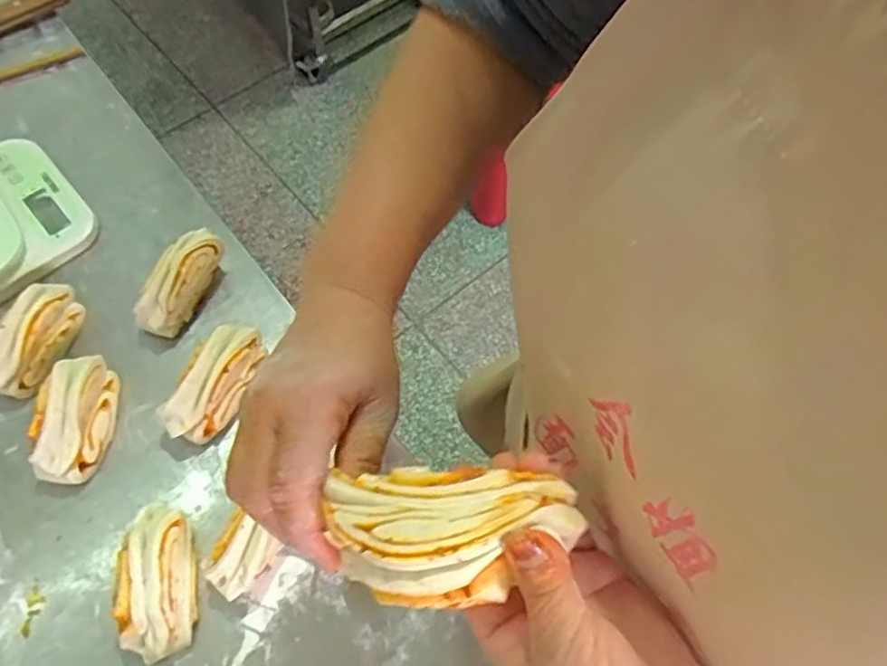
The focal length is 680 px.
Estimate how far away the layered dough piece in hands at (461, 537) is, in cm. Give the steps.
Edge pixels: (326, 530), (586, 530)
Actual span ≈ 10.7 cm
Span in pixels = 586 - 326 = 260 px
Distance from the camera = focal length × actual span / span in pixels = 680 × 10.7 / 260 = 28.0 cm
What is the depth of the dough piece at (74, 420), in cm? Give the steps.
Edge pixels: (90, 355), (58, 484)
Actual span ≈ 10.4 cm
Span in pixels = √((90 - 58)² + (484 - 355)²) = 133 px
Distance from the camera = focal length × actual span / span in pixels = 680 × 10.4 / 133 = 53.2 cm
